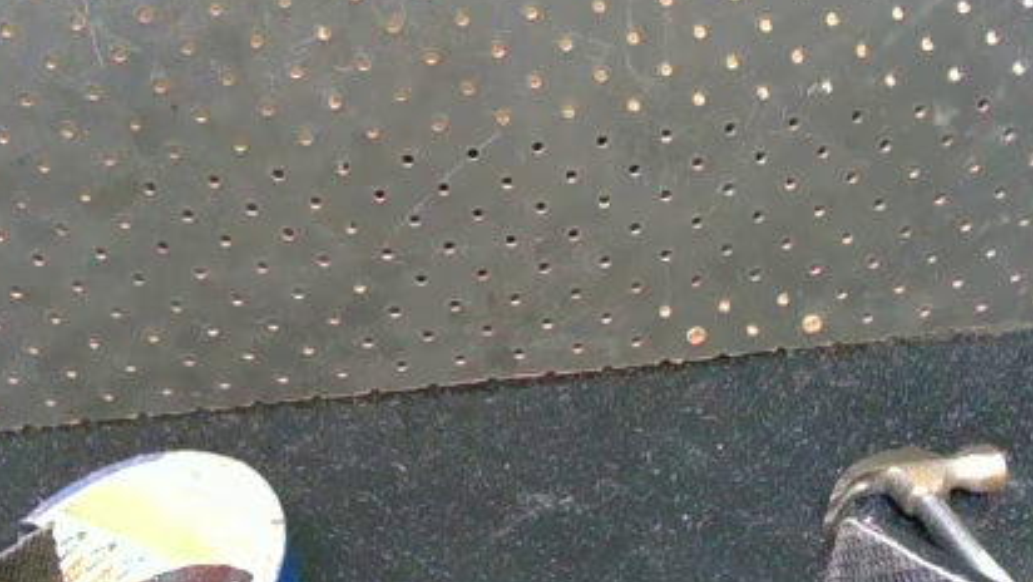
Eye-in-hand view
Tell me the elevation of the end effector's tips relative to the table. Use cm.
14.3 centimeters
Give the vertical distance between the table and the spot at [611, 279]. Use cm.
4.3 centimeters
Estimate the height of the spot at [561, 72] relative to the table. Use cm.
12.9 centimeters
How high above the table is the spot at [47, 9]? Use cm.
17.2 centimeters
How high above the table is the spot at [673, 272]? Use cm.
4.3 centimeters
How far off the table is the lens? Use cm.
21.9 centimeters
